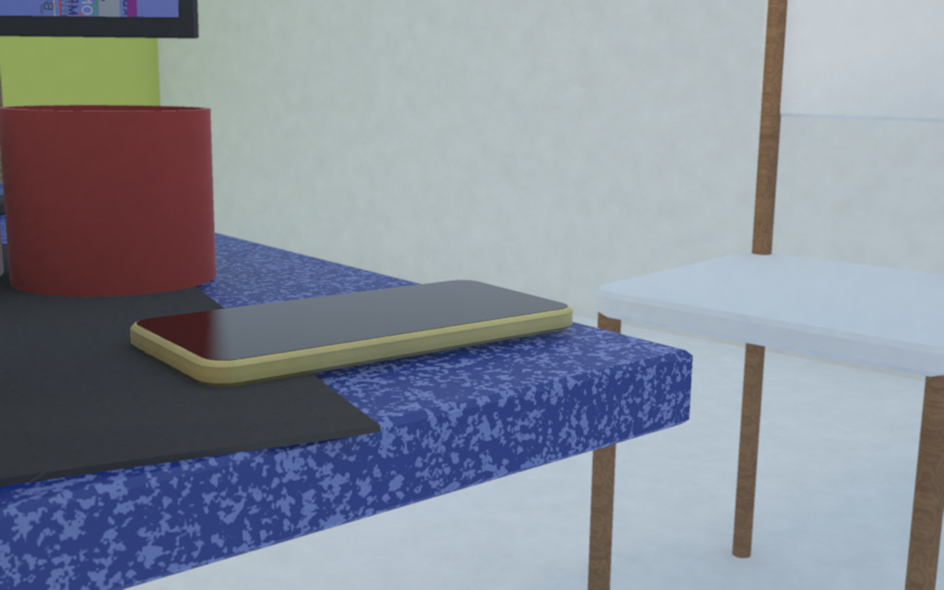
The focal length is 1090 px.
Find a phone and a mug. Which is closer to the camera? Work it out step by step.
Phone: pixel (342, 330), depth: about 37.3 cm
Mug: pixel (108, 198), depth: about 45.5 cm
Depths: 37.3 < 45.5
Closer: phone
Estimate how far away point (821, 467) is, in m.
2.025
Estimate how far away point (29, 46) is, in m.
4.119
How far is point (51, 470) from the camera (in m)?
0.261
